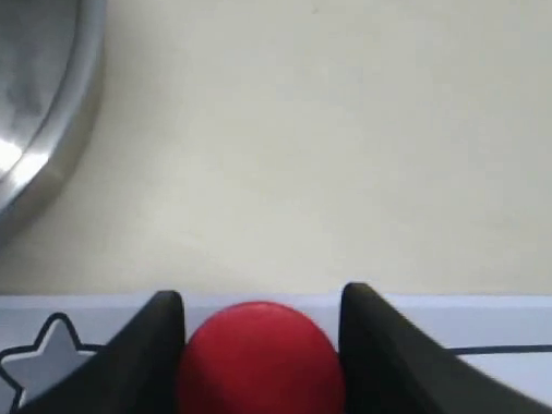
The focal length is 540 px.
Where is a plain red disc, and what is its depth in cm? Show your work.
Location: (261, 387)
Edges: (177, 391), (344, 391)
Size in the image = 344 - 177 = 167 px
True size ≈ 3.1 cm
Distance = focal length × true size / size in the image = 540 × 3.1 / 167 = 10.0 cm
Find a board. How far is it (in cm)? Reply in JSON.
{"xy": [528, 342], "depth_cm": 17.5}
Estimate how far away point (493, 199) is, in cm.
18.6
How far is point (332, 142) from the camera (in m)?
0.194
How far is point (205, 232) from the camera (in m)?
0.189
